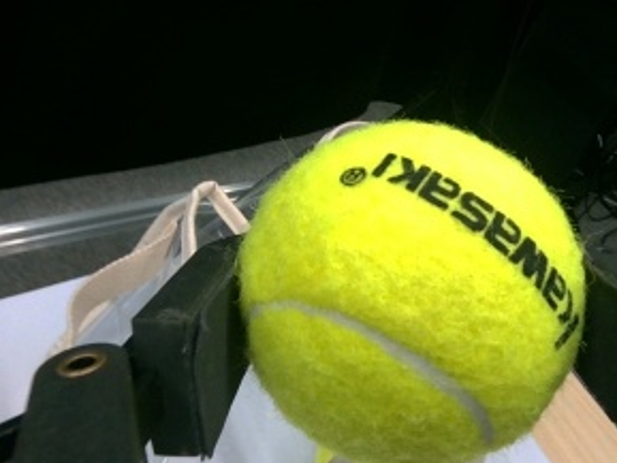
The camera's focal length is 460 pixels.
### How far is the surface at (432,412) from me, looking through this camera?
2.7 inches

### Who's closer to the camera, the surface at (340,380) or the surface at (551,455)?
the surface at (340,380)

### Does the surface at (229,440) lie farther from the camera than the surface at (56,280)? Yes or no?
no

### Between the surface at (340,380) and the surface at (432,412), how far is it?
0.6 inches

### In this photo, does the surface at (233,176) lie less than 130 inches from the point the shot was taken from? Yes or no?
yes

